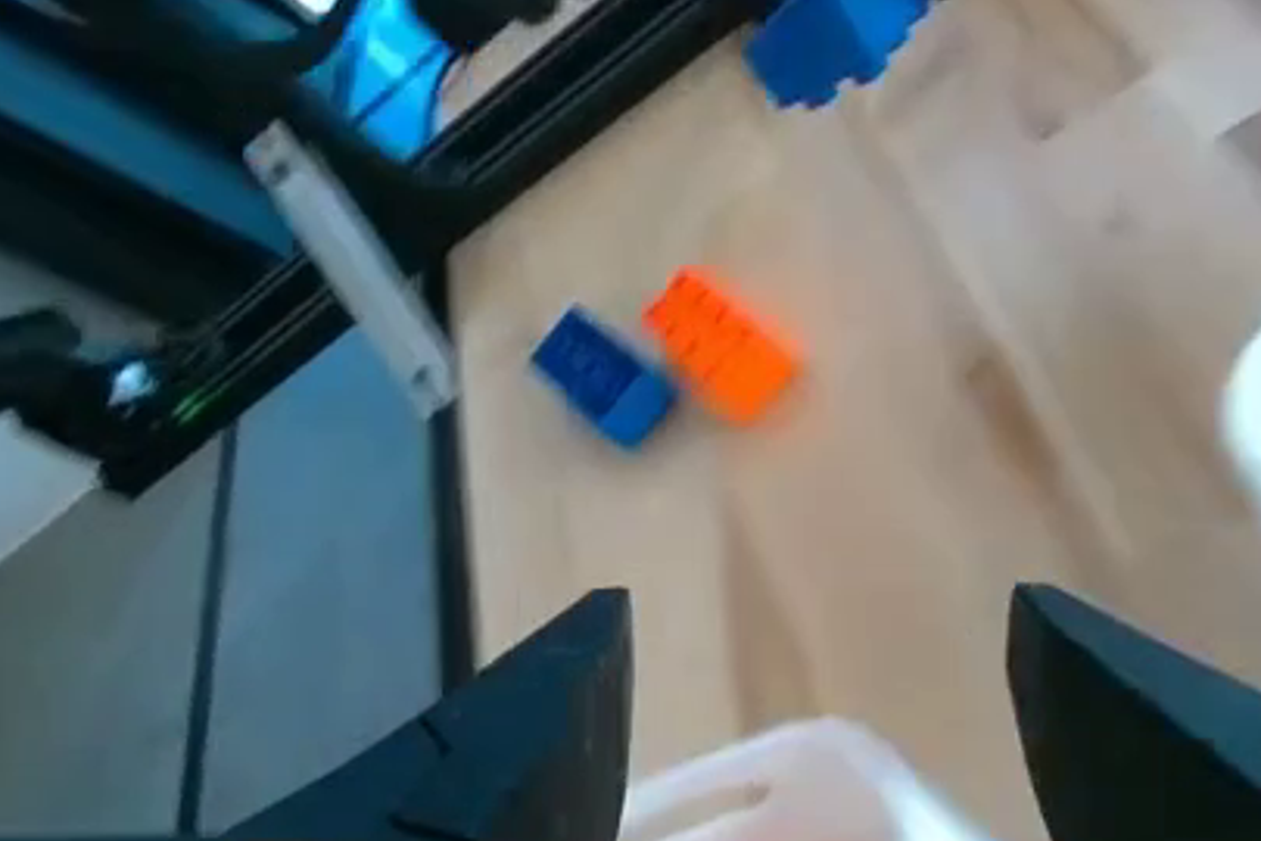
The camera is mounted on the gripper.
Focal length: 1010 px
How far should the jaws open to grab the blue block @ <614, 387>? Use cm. about 3.0 centimeters
